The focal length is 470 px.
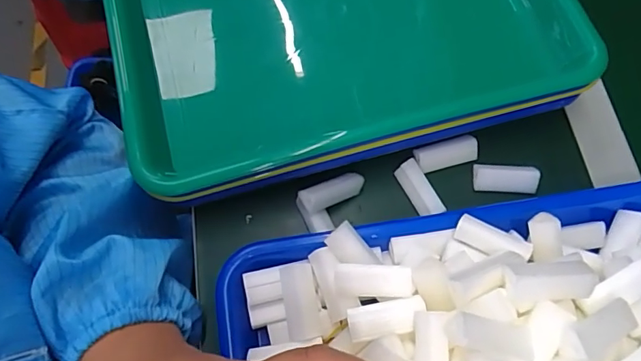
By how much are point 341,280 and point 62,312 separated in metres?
0.147

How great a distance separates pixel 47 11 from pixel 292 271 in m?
1.068

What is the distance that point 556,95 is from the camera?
1.044 ft

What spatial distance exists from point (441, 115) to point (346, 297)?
13.3 cm

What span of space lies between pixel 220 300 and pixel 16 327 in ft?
0.368

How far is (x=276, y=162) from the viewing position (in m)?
0.305

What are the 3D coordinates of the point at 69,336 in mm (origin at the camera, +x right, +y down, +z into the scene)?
(-126, 78, 242)

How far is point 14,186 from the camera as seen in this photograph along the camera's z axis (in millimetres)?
282

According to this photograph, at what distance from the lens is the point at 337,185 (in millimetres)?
328

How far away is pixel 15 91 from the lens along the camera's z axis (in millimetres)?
317

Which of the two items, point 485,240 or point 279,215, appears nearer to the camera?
point 485,240

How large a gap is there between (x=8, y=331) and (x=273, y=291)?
5.44 inches

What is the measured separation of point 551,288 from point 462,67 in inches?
11.67

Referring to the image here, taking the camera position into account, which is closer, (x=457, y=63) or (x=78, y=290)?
(x=78, y=290)

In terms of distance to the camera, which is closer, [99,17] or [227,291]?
[227,291]

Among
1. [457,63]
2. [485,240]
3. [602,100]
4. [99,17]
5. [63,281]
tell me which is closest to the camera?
[63,281]

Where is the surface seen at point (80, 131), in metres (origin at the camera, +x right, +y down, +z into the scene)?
(-0.177, -0.036, 0.358)

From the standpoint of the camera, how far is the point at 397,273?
0.887 ft

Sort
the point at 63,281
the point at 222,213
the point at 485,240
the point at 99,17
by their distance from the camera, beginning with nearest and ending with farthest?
the point at 63,281, the point at 485,240, the point at 222,213, the point at 99,17

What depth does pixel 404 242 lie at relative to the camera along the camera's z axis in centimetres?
30.1

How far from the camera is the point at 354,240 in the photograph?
299mm

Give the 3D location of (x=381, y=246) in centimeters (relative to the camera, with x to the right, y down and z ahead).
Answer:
(4.1, 4.5, 31.4)

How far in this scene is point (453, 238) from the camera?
0.977 feet
